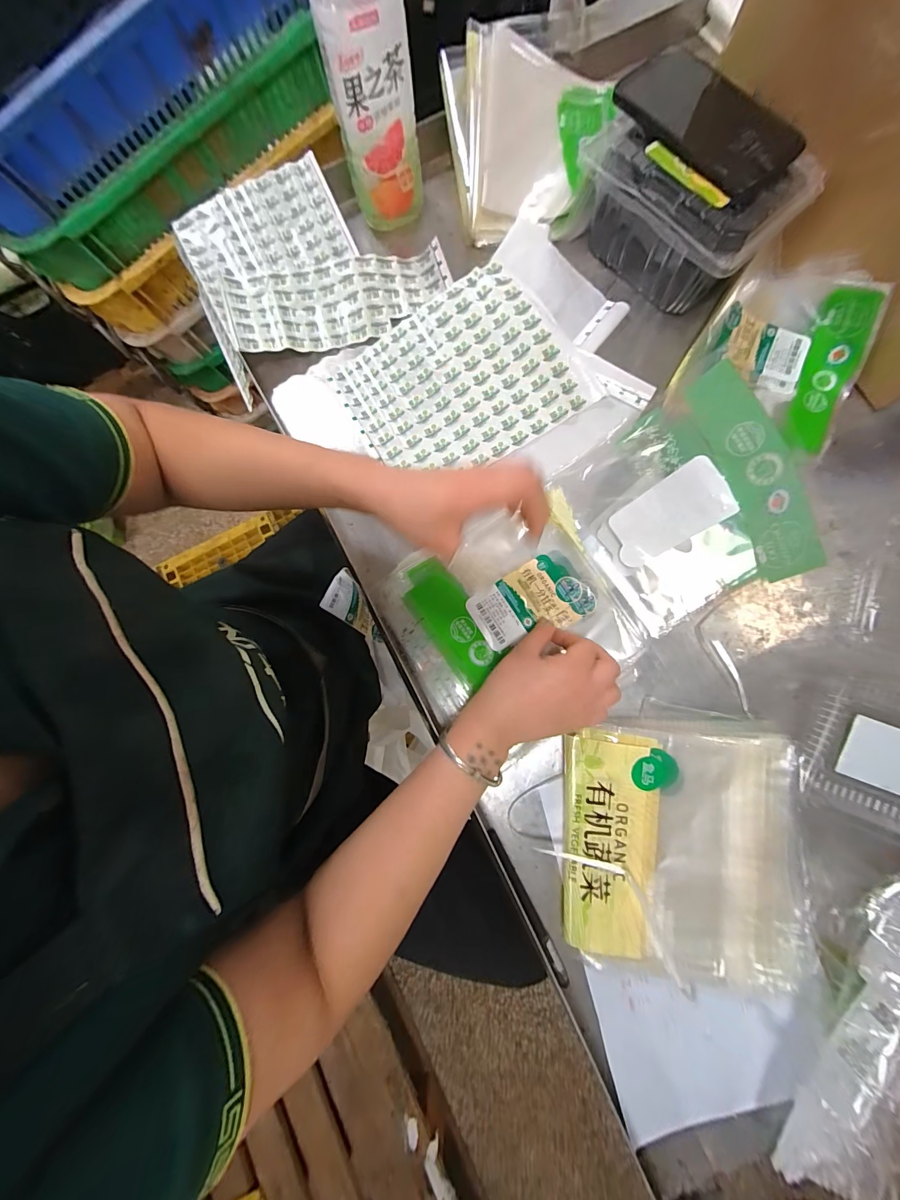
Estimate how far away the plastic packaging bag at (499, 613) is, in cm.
39.1
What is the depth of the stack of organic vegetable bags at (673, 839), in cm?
35.1
